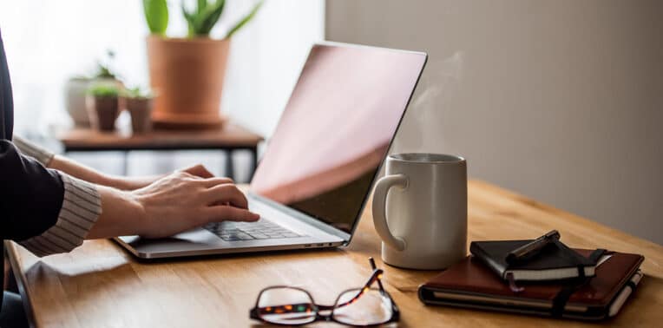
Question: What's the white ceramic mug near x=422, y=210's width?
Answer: 8.2 centimeters.

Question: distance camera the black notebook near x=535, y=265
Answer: 95.3 centimeters.

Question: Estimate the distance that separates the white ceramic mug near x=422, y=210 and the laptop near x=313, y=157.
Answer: 26.0 centimeters.

